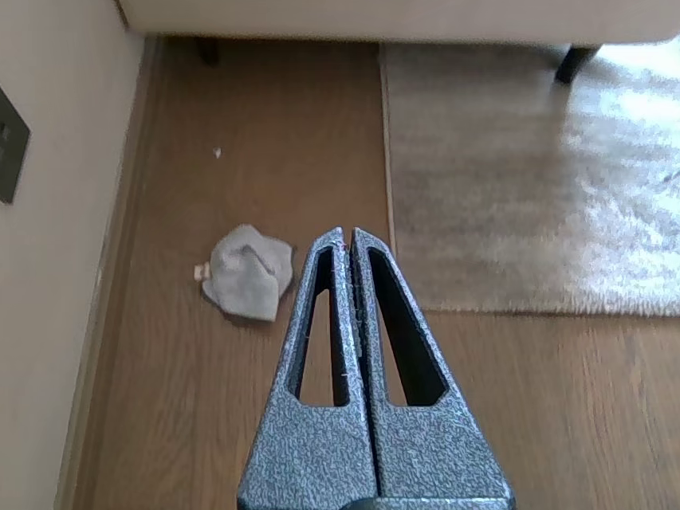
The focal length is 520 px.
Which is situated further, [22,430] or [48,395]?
[48,395]

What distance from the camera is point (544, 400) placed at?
73.6 cm

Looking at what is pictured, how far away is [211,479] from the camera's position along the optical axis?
2.127 feet

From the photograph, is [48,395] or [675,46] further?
[675,46]

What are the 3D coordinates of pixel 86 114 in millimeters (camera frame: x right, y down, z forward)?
(-315, -174, 627)

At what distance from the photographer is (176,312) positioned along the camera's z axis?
74.0 cm

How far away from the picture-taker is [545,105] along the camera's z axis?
96.0 centimetres

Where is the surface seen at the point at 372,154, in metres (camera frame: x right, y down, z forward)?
(0.053, -0.167, 0.888)

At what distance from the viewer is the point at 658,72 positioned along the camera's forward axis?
101.9 centimetres

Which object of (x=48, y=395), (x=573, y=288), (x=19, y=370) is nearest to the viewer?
(x=19, y=370)

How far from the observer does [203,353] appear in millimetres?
718

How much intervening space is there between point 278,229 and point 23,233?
39.5 centimetres

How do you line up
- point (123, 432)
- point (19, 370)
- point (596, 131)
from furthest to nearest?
point (596, 131) > point (123, 432) > point (19, 370)

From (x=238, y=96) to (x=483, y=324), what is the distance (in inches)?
22.31

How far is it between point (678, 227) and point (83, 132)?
0.896 meters

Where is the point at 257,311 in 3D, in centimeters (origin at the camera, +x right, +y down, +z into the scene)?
(-11.7, 8.0, 71.8)

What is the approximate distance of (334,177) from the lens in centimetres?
86.5

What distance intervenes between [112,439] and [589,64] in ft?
3.398

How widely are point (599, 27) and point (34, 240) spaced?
81.9 centimetres

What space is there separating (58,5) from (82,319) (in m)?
0.361

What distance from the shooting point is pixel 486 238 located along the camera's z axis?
829 mm

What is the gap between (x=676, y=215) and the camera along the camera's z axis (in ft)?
2.885

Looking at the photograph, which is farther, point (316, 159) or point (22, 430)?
point (316, 159)
